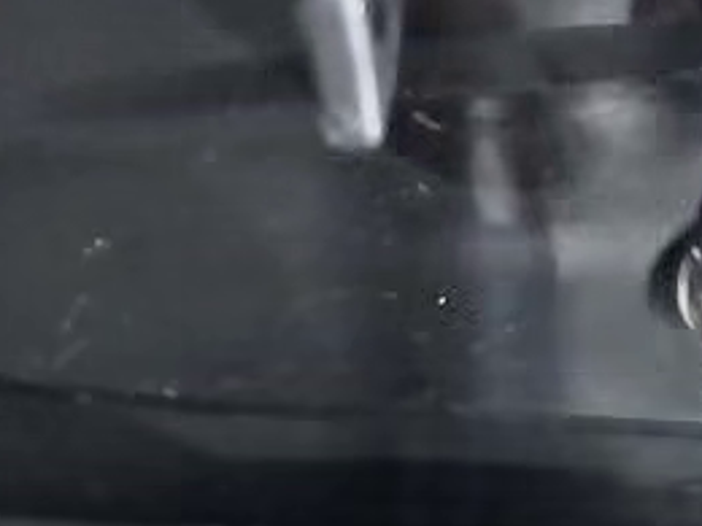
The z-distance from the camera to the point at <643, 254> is 98 millimetres.
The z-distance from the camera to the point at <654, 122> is 95 millimetres.
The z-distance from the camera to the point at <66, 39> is 97 millimetres.
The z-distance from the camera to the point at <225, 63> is 94 millimetres.
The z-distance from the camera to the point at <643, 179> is 100 millimetres.
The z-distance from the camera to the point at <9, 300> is 122 millimetres.
